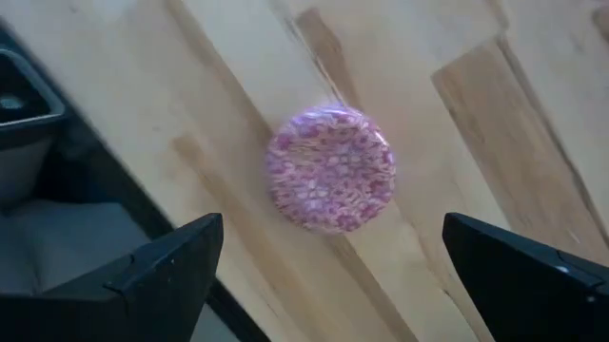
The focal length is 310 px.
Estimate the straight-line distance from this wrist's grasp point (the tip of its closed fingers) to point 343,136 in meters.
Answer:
0.05

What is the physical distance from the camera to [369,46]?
160 mm

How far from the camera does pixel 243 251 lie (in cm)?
20.9

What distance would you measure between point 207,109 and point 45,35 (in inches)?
3.99

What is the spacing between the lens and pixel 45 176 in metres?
0.20

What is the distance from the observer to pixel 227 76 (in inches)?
6.77

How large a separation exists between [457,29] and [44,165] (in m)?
0.25

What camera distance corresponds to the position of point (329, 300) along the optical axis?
0.705 ft

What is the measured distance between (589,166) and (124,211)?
28.5 cm

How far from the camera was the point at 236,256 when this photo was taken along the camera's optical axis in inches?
8.28

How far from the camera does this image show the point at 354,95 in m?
0.17

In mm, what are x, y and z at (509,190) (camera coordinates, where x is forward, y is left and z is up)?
(177, -116, -10)

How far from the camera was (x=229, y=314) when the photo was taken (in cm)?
22.8

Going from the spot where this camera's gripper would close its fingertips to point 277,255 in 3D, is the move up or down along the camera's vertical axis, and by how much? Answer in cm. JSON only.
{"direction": "down", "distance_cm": 3.7}

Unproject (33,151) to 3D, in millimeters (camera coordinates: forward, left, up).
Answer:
(174, 159, 12)

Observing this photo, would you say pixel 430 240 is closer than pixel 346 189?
No

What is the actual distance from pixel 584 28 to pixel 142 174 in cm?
25.7

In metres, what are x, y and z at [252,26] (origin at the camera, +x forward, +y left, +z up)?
(0.162, 0.031, 0.078)

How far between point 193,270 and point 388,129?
12.8 centimetres

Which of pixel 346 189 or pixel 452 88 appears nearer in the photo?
pixel 346 189

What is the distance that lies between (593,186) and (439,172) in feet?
0.28

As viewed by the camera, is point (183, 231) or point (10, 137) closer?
point (183, 231)

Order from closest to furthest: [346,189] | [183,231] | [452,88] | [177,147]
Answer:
[183,231] → [346,189] → [452,88] → [177,147]

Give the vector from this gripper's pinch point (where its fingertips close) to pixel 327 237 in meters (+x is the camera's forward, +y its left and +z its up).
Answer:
(0.090, -0.001, -0.024)

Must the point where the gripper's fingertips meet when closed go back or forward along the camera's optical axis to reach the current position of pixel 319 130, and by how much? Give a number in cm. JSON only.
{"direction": "forward", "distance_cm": 3.0}

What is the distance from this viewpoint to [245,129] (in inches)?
7.12

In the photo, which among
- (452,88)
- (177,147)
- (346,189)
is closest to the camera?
(346,189)
